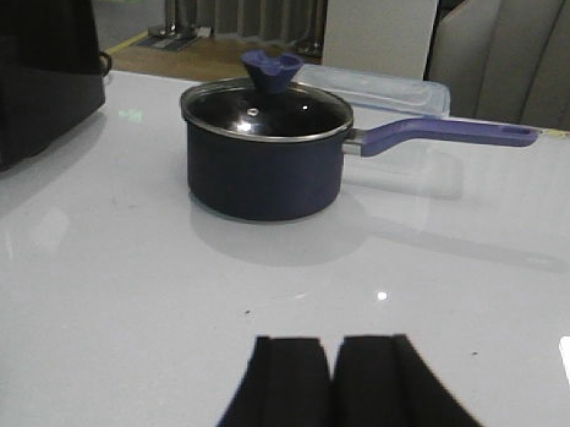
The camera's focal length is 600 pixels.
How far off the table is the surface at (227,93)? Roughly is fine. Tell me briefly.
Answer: Relative to the table, the height of the surface at (227,93) is 88 mm.
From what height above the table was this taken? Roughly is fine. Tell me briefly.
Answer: The lens's height over the table is 294 mm.
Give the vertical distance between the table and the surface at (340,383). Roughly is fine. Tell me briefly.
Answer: The surface at (340,383) is 224 mm above the table.
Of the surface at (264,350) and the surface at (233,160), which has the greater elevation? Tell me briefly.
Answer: Of the surface at (264,350) and the surface at (233,160), the surface at (264,350) is higher.
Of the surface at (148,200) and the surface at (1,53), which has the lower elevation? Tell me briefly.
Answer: Of the surface at (148,200) and the surface at (1,53), the surface at (148,200) is lower.
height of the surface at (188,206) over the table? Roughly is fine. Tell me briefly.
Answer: Relative to the table, the height of the surface at (188,206) is 0 mm.
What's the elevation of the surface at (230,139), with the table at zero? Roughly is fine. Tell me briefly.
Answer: Measured up from the table, the surface at (230,139) is at 85 mm.
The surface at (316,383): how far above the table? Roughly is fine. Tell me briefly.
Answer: Relative to the table, the height of the surface at (316,383) is 226 mm.
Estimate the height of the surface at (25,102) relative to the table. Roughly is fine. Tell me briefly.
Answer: Measured up from the table, the surface at (25,102) is at 68 mm.
